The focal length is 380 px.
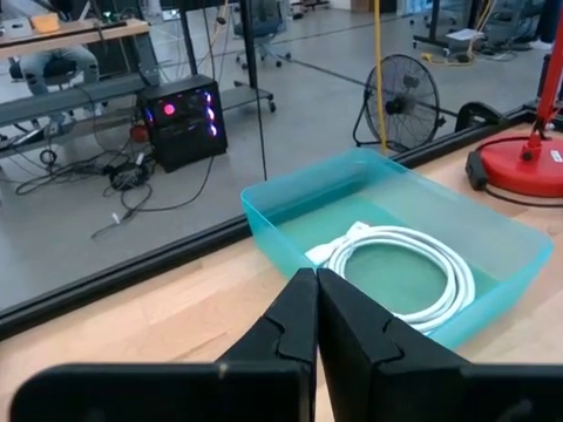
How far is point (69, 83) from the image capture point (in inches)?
121.53

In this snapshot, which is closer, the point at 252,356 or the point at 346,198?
the point at 252,356

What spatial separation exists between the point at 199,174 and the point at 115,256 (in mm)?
848

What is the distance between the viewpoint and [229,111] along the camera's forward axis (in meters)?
3.428

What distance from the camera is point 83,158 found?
274.3 centimetres

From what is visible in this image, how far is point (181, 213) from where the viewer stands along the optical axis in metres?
2.116

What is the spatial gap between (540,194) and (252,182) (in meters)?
1.943

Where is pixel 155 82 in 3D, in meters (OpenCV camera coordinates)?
(-0.857, -0.871, 2.567)

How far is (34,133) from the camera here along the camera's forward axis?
100.12 inches

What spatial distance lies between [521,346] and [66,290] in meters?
0.443

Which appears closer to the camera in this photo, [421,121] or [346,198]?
[346,198]

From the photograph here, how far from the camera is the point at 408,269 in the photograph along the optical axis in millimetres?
405

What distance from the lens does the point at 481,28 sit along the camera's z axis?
4.314m

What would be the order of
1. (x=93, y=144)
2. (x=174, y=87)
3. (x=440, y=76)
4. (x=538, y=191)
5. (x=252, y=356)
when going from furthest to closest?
1. (x=440, y=76)
2. (x=93, y=144)
3. (x=174, y=87)
4. (x=538, y=191)
5. (x=252, y=356)

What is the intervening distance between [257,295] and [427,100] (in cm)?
206.7

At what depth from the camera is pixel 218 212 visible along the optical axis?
2.093 meters

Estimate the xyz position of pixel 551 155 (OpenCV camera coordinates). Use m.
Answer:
(0.373, -0.077, 0.523)
